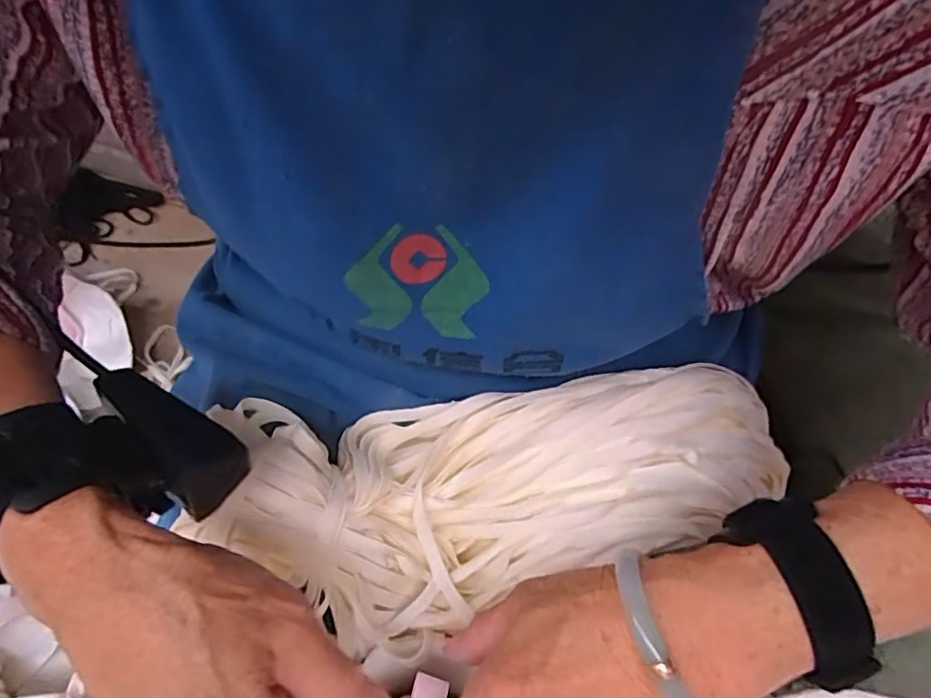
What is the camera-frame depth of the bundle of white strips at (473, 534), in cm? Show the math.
Opposite edges: (172, 530), (786, 484)
Real size across the view ≈ 33.2 cm
Size in pixels = √((786 - 172)² + (530 - 484)²) = 616 px
Focal length ≈ 610 px
Depth = focal length × real size / size in pixels = 610 × 33.2 / 616 = 32.9 cm
